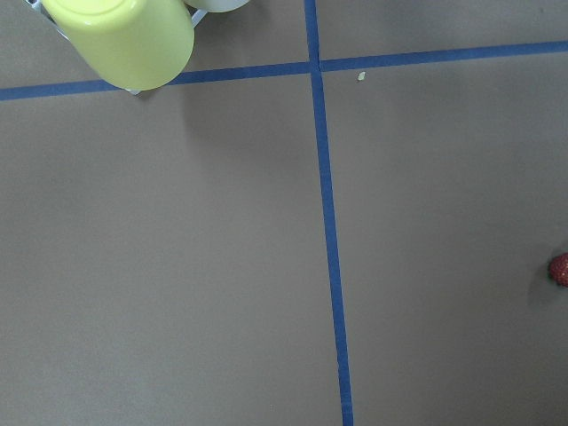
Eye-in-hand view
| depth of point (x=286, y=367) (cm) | 37.1 |
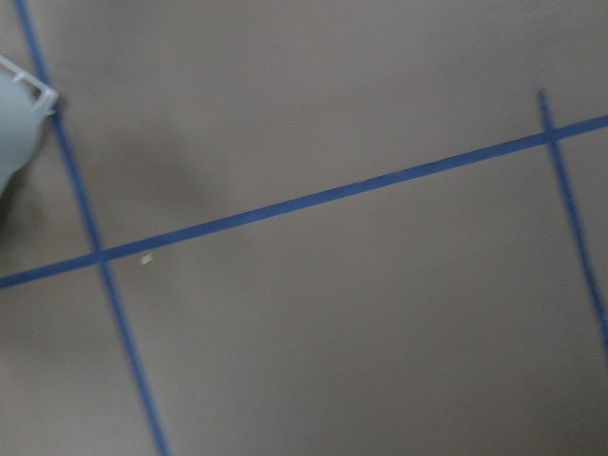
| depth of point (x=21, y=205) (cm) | 37.8 |
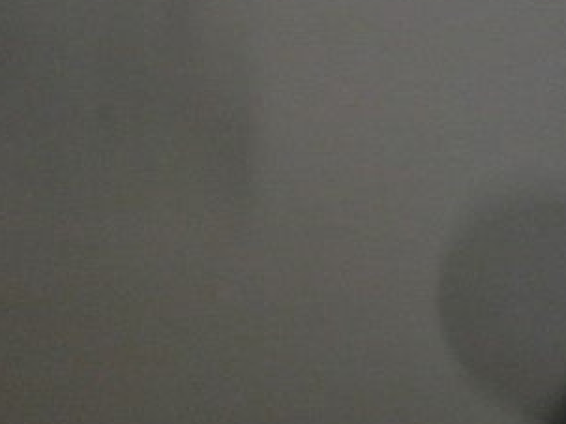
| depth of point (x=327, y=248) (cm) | 31.2 |
